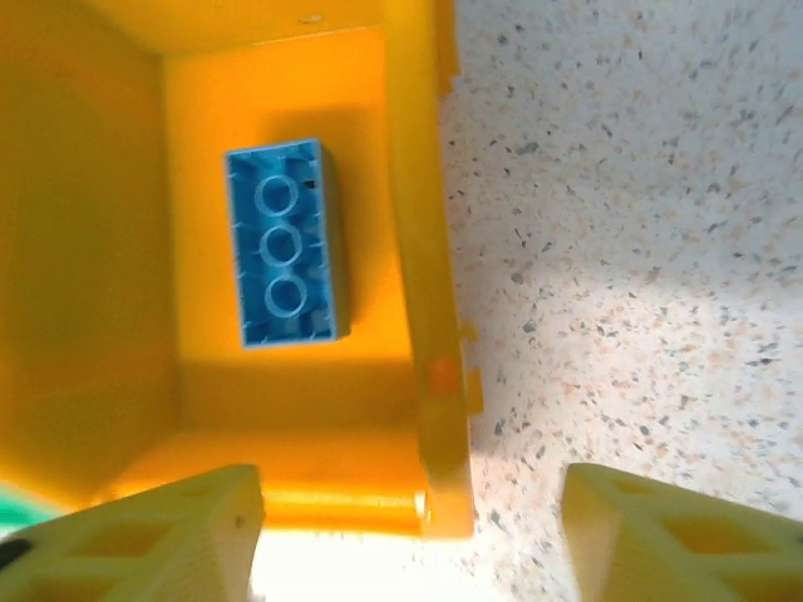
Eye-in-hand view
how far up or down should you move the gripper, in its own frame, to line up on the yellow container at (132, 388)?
Down 2.3 centimetres
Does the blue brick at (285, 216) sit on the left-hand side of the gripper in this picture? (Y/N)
Y
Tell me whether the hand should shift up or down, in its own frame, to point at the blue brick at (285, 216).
Up
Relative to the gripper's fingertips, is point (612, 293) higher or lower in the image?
Higher
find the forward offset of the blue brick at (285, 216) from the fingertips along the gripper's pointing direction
8.7 centimetres
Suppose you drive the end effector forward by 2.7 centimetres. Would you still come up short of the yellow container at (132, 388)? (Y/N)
Y
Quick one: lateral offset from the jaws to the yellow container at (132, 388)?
Left 9.1 centimetres
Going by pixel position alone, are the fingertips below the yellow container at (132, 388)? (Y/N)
Y
